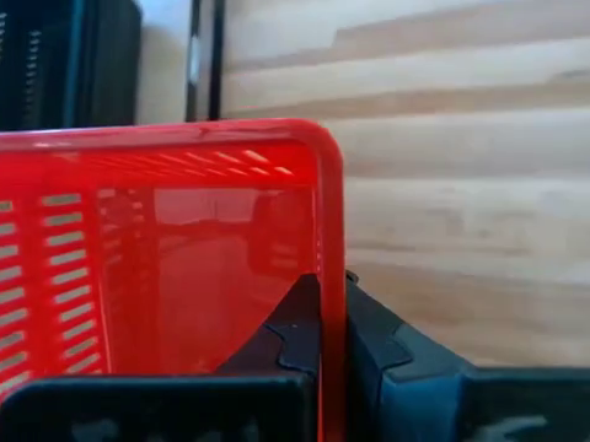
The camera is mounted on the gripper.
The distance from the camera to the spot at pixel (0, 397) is 13.2 cm.
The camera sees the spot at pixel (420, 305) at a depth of 24.6 cm.
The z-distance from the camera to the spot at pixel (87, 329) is 16.3 cm.
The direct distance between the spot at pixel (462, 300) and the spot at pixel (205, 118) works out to 22.2 cm.
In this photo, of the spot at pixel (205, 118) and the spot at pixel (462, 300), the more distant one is the spot at pixel (205, 118).
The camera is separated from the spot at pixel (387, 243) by 25.9 cm.
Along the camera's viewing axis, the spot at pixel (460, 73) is 26.2 cm out.
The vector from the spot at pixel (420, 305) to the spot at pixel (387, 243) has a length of 4.3 cm.
